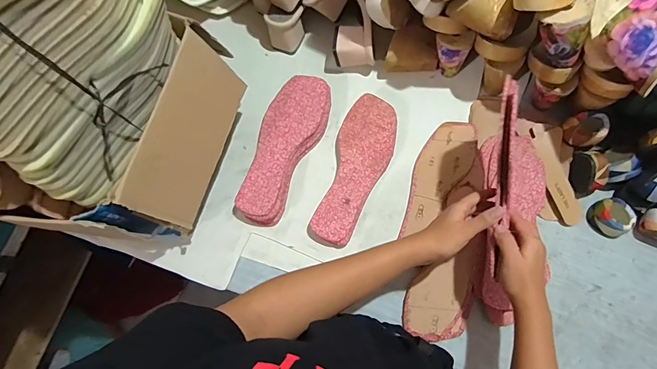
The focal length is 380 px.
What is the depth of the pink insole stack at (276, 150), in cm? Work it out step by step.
Edge pixels: (317, 77), (245, 221)
True span ~ 25.8 cm
Apparent span = sqrt((317 - 245)**2 + (221 - 77)**2) = 161 px
Distance from the camera = focal length * true span / apparent span = 380 * 25.8 / 161 = 60.9 cm
